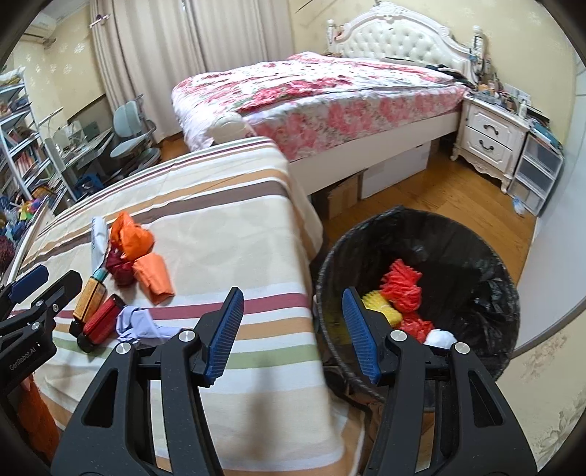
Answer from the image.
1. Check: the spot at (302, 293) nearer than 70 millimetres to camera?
No
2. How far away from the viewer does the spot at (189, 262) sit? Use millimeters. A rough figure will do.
195 millimetres
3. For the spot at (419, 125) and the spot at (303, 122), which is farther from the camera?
The spot at (419, 125)
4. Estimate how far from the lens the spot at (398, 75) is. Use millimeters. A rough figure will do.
900 millimetres
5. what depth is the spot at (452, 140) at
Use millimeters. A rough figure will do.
1387 millimetres
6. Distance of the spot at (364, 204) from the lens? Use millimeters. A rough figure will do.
1141 millimetres
